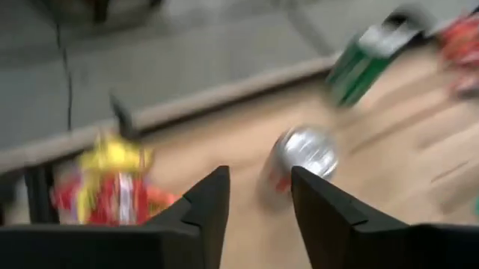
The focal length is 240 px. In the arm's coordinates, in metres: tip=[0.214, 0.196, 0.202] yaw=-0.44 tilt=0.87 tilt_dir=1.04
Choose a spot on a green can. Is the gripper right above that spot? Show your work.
Green can: at (375, 47)
Going straight down, the gripper lands at: (231, 238)
Offset right in the image ≈ 0.172 m
Offset up in the image ≈ 0.216 m
Image right, in the arm's axes = (cos(yaw), sin(yaw)) = (cos(-0.44), sin(-0.44)) = (0.905, -0.426)
Image up, in the arm's axes = (-sin(yaw), cos(yaw)) = (0.426, 0.905)
Move = offset right × image right + offset up × image up = 0.172 × (0.905, -0.426) + 0.216 × (0.426, 0.905) = (0.248, 0.122) m
Target = tip + move = (0.214, 0.196) + (0.248, 0.122) = (0.462, 0.318) m
Distance to move = √(0.248² + 0.122²) = 0.276 m
Lined up (within 0.02 m)? 0.276 ≥ 0.02, so no
